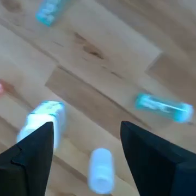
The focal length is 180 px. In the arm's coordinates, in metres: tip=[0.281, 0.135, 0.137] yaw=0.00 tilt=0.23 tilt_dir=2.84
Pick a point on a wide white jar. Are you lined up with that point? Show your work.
Wide white jar: at (41, 119)
Where the gripper would land: (104, 81)
Error right in the image ≈ -0.065 m
Error up in the image ≈ -0.033 m
Image right, in the arm's axes = (cos(yaw), sin(yaw)) = (cos(0.00), sin(0.00)) = (1.000, 0.000)
Image up, in the arm's axes = (-sin(yaw), cos(yaw)) = (0.000, 1.000)
Move = error right · image right + error up · image up = -0.065 · (1.000, 0.000) + (-0.033) · (0.000, 1.000) = (-0.065, -0.033) m
New position = tip + move = (0.281, 0.135) + (-0.065, -0.033) = (0.216, 0.102) m
Length of the move = √((-0.065)² + (-0.033)²) = 0.073 m
Lined up (within 0.02 m)? 0.073 ≥ 0.02, so no
